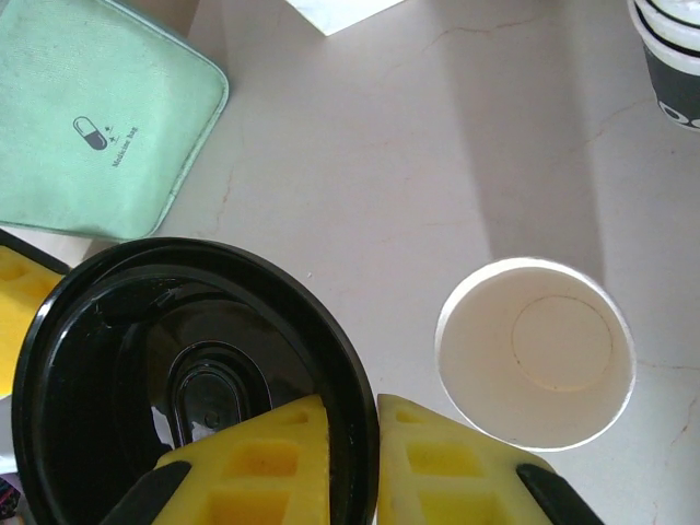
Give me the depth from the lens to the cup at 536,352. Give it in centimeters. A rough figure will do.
around 29cm

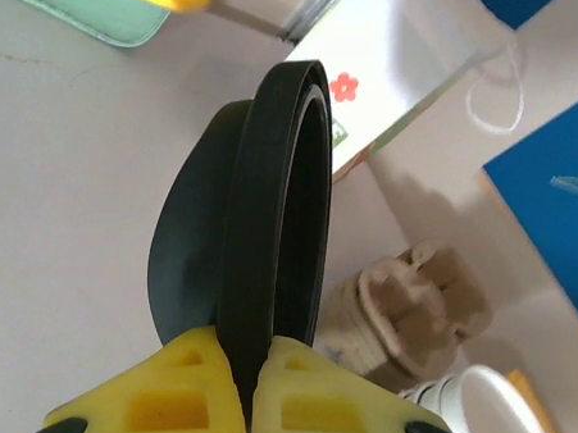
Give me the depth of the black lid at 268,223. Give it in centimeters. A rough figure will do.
around 8cm

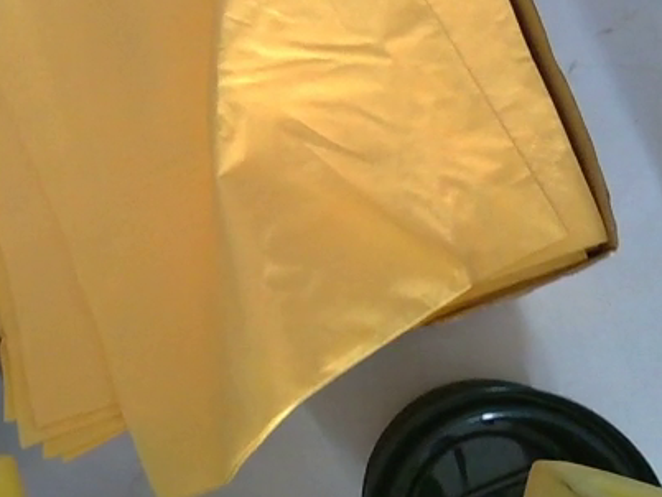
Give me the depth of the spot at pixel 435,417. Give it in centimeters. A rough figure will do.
around 20cm

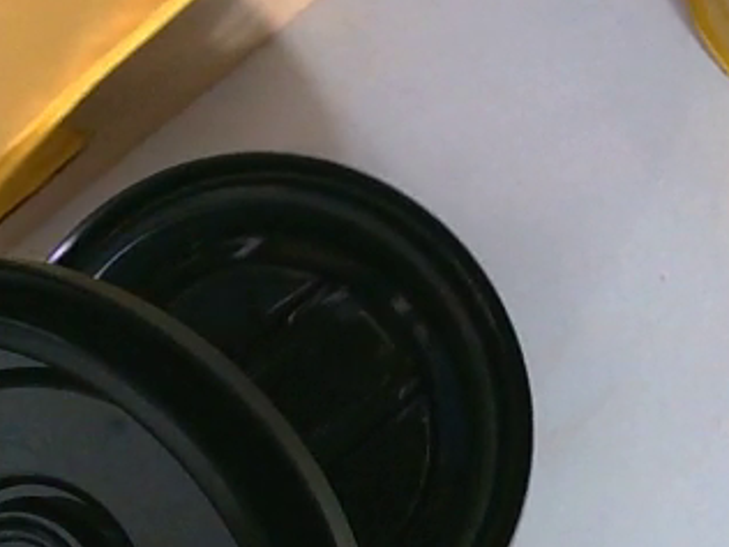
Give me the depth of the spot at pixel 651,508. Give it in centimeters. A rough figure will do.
around 20cm

